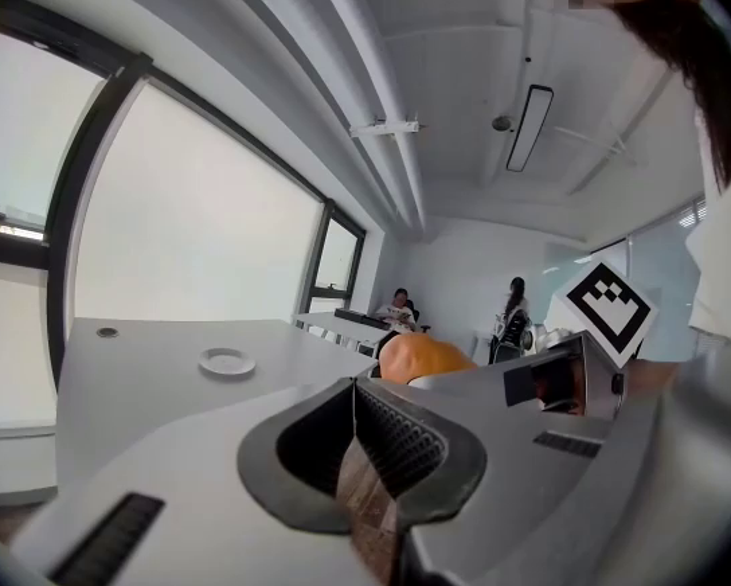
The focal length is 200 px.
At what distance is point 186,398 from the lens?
28.0cm

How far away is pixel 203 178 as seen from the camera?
0.774 metres

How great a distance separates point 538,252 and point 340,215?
293.4 cm

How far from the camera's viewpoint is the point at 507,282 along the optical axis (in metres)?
2.700

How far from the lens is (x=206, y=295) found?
3.187 ft

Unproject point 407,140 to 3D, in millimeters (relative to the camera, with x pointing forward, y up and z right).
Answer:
(1042, 930, 274)

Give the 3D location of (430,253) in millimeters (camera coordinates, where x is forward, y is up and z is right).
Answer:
(3119, 621, 1041)

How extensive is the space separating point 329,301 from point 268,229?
1.127m

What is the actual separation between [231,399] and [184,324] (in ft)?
1.512

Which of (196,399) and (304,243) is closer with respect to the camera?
(196,399)

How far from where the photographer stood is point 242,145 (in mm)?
901

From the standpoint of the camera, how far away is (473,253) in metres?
2.891

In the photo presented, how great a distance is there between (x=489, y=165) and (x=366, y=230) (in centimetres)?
210.8

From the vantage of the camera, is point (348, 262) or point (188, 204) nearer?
point (188, 204)

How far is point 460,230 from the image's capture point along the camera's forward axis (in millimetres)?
2975

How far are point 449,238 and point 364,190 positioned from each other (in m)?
1.863

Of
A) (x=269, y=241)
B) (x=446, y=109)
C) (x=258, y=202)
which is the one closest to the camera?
(x=258, y=202)

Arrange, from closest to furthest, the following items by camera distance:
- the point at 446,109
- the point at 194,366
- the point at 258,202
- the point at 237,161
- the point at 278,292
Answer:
the point at 194,366 → the point at 237,161 → the point at 258,202 → the point at 278,292 → the point at 446,109

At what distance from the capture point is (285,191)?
4.335ft

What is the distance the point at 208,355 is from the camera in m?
0.453

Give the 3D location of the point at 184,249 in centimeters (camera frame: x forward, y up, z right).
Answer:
(79.9, 20.9, -92.1)

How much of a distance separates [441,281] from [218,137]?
3089mm

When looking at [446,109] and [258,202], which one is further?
[446,109]
